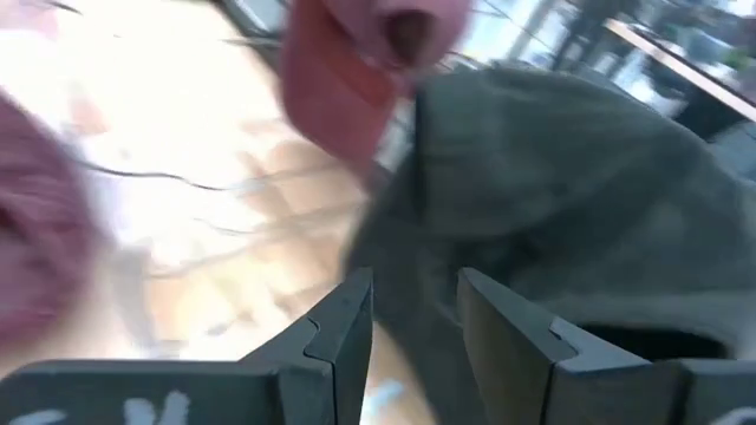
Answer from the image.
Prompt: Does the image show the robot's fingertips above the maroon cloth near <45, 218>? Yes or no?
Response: No.

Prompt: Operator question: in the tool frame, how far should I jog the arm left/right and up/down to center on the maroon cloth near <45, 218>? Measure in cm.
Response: Left: 20 centimetres / down: 2 centimetres.

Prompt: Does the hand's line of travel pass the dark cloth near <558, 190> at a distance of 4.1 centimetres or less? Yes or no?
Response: No

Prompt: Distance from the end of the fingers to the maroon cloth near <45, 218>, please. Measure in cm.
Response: 23 centimetres.

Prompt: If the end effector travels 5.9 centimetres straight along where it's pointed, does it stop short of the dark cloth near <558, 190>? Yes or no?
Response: Yes

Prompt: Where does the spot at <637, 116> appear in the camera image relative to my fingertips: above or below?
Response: Above.

